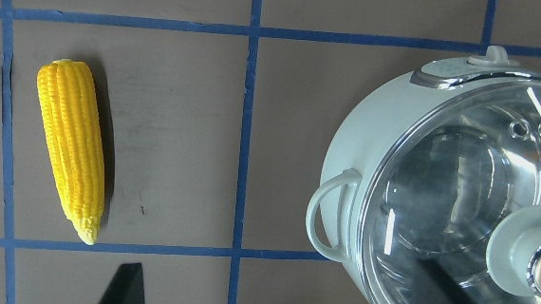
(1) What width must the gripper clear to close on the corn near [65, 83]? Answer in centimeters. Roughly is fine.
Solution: around 5 centimeters
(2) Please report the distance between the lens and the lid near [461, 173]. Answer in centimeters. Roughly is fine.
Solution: around 43 centimeters
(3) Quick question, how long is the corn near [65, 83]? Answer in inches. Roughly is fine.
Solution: around 7 inches
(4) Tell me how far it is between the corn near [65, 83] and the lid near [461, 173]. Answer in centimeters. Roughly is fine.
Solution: around 39 centimeters
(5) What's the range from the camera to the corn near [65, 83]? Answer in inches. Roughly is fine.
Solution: around 16 inches
